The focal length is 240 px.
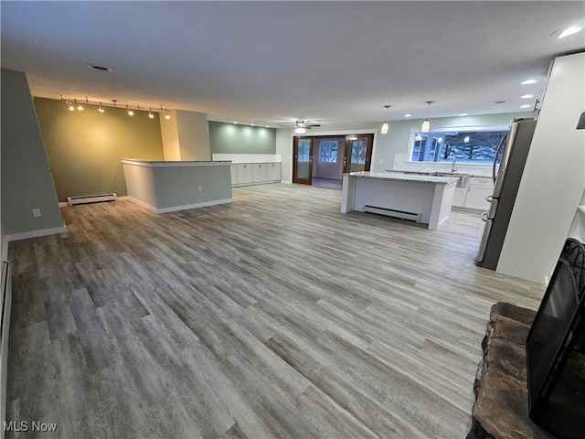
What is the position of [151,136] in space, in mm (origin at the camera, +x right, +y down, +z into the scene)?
(-3916, -2294, 6547)

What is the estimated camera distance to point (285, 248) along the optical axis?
3.45 m

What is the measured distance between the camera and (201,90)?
388cm

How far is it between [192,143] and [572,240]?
6962 mm

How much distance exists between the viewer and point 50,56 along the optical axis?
260 centimetres

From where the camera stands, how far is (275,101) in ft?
15.3

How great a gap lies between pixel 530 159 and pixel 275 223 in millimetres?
3642

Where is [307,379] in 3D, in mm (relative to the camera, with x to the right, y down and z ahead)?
(94, 992, 1468)

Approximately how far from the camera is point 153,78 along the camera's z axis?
3314mm

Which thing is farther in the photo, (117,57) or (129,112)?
(129,112)

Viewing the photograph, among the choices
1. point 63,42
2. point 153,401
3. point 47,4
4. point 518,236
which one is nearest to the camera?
point 153,401

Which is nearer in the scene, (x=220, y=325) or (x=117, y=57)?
(x=220, y=325)

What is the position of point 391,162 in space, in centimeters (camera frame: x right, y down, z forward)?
(311, -179, 740)

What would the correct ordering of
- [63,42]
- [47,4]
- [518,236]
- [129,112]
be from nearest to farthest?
[47,4]
[63,42]
[518,236]
[129,112]

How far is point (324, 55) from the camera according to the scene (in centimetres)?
243

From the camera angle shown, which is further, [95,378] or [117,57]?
[117,57]

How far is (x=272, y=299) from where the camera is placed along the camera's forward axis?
2252 mm

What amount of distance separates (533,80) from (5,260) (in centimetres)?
692

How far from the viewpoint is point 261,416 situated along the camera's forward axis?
4.12ft

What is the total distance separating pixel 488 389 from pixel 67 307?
3122mm

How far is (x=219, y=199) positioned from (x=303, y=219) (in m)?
2.52

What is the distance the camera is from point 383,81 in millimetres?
3266

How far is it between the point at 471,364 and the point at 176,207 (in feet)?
18.4
